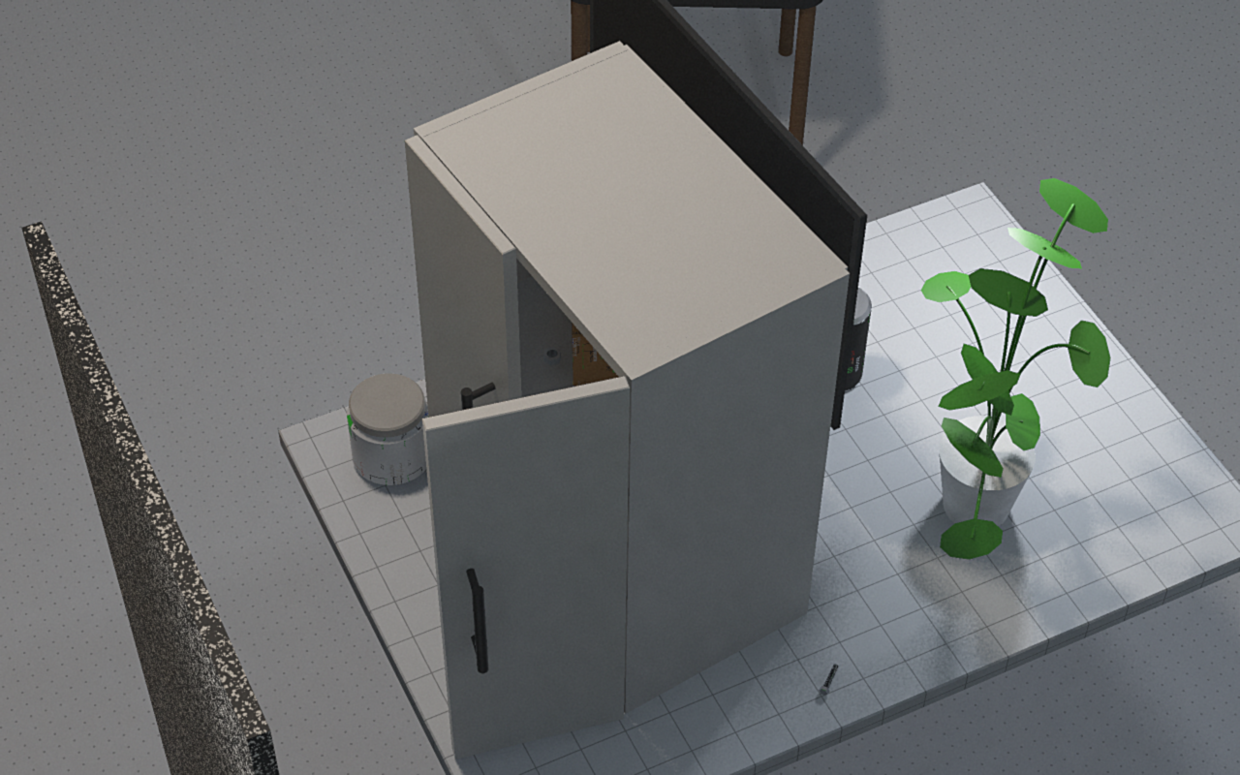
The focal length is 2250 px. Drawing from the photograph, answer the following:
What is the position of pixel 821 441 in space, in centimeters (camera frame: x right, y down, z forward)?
(19.4, 5.2, 215.5)

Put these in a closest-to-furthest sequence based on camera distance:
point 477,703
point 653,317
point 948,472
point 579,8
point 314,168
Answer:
point 653,317, point 477,703, point 948,472, point 579,8, point 314,168

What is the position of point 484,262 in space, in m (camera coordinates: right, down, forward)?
(-0.123, -0.114, 2.047)

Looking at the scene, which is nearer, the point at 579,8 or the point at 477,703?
the point at 477,703

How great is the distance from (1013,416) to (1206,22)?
225.5 centimetres

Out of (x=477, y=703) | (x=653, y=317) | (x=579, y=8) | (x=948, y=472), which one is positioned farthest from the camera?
(x=579, y=8)

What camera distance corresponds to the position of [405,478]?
2476 mm

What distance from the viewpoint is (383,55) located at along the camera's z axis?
14.063ft

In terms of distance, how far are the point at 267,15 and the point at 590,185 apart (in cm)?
245.6

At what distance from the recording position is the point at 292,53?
168.81 inches

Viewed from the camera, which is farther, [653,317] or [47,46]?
[47,46]

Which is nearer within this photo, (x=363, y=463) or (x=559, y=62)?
(x=363, y=463)

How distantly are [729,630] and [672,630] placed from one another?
9.2cm

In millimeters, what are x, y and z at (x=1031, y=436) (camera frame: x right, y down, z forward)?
(430, 51, 2350)

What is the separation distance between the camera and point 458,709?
2190mm

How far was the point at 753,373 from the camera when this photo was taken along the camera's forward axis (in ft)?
6.577

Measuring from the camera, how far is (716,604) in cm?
225.1

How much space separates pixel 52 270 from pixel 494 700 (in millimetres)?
593

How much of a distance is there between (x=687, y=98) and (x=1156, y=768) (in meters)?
1.450

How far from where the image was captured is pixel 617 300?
6.439 ft

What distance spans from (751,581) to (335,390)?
63.15 inches

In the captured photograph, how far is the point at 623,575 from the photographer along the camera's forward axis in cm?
210.0

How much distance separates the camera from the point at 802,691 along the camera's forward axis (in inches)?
91.16
